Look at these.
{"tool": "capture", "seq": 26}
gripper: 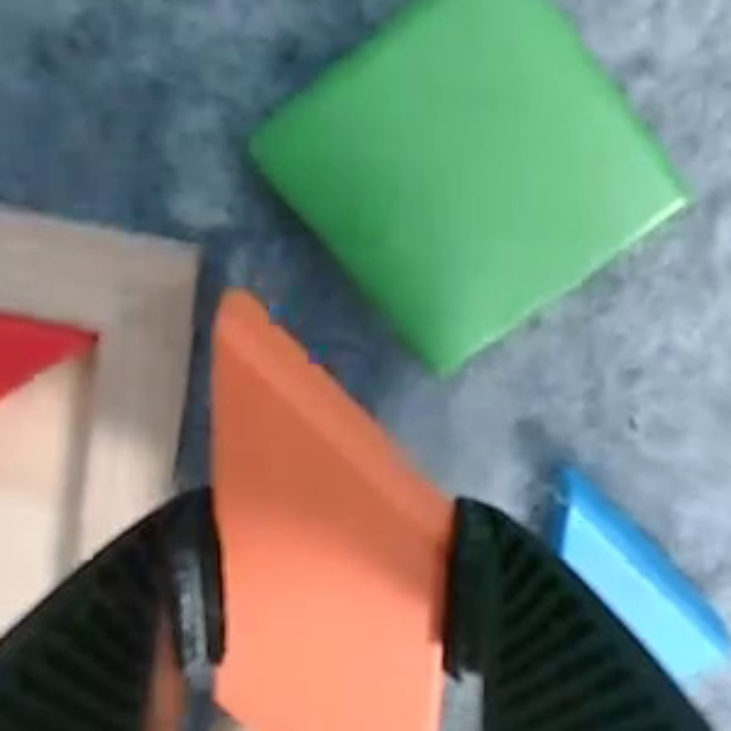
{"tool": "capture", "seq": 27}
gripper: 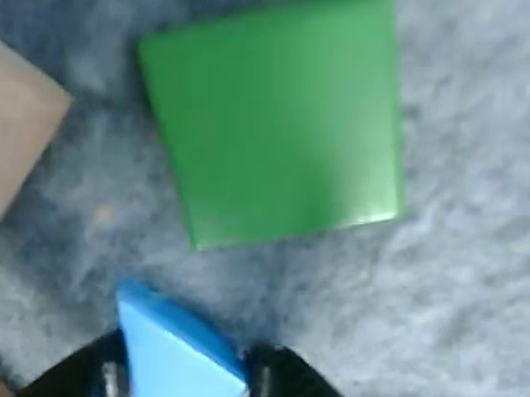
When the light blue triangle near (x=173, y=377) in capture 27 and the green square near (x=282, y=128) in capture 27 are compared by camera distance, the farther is the light blue triangle.
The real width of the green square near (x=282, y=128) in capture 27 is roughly 3.5cm.
